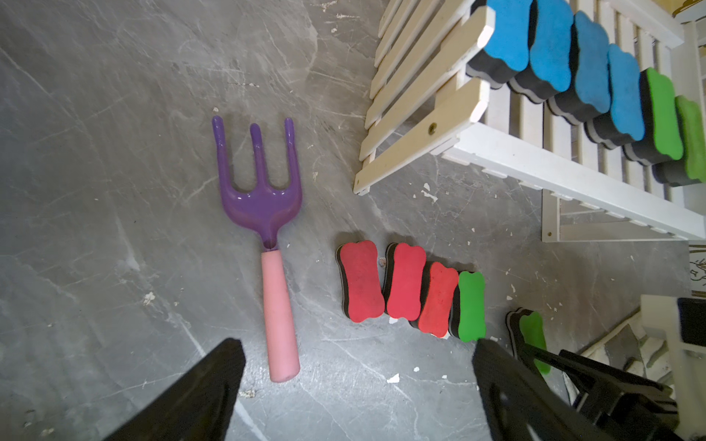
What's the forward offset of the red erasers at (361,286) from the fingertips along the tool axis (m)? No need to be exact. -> 0.12 metres
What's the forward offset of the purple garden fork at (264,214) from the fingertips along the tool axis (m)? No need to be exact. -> 0.14 metres
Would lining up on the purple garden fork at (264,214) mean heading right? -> No
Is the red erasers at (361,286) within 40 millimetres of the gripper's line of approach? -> No
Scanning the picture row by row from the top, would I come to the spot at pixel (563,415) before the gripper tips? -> No
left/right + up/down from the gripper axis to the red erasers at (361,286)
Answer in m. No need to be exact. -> Right by 0.01 metres, then down by 0.08 metres
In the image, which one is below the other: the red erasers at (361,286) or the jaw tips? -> The jaw tips
